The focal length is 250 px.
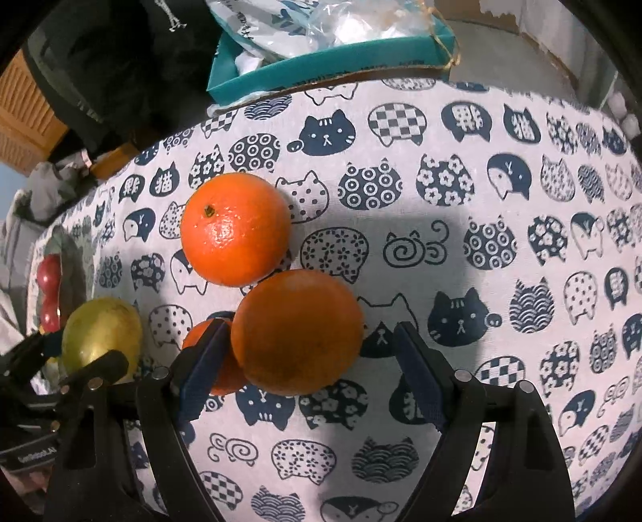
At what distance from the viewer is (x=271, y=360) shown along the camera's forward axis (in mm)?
94

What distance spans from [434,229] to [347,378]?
104mm

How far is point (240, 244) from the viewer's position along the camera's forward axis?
0.117 meters

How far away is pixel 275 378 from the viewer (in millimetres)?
96

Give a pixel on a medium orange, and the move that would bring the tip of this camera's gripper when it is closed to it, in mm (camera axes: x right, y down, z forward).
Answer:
(297, 333), offset (-6, -8, -37)

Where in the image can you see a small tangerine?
[197,337]

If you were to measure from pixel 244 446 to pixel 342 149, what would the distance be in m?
0.217

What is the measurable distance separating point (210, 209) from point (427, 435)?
176 mm

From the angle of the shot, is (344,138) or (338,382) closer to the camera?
(338,382)

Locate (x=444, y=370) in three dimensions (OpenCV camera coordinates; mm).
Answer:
(49, 40, 74)

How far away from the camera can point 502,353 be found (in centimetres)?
10.7

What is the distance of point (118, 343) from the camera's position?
115 mm

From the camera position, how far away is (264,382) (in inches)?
3.90

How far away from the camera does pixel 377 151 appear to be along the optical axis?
15.1 cm

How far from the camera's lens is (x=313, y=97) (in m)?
0.160

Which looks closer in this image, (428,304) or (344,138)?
(428,304)

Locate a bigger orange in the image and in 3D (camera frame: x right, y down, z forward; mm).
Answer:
(235,229), at (-36, -15, 116)

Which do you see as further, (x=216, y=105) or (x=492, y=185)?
(x=216, y=105)

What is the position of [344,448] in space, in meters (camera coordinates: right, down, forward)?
(0.021, 0.116, 0.119)

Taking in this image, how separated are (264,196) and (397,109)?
4.50 inches
